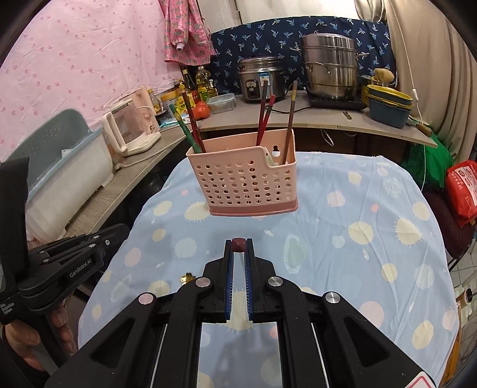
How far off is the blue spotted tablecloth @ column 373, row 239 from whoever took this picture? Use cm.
25.7 cm.

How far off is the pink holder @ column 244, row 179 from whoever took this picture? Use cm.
31.6 cm.

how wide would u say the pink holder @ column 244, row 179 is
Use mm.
178 mm.

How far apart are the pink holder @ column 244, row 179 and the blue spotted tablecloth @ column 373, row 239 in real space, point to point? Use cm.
25.4 cm.

